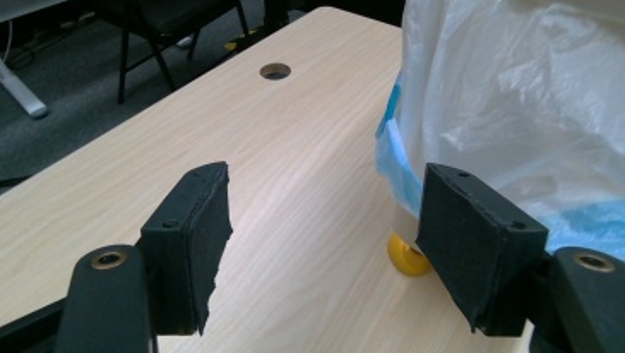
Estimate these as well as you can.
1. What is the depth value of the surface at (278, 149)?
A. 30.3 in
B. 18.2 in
B
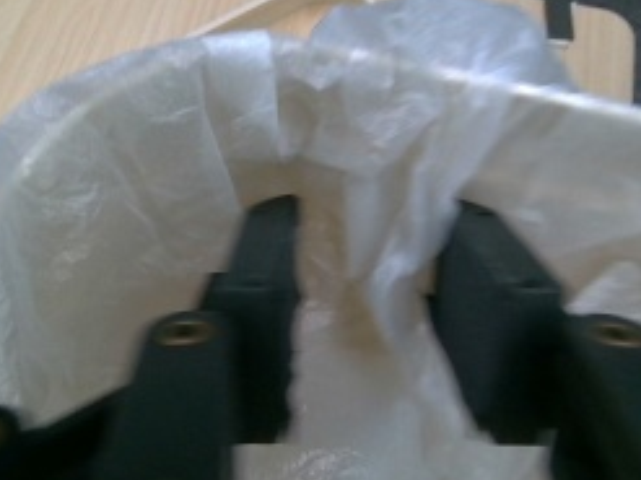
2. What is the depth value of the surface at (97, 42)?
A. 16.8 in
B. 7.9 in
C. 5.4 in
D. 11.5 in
A
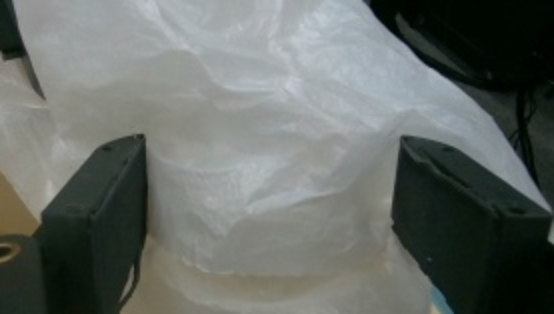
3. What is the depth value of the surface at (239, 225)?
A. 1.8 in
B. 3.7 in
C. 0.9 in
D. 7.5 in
B
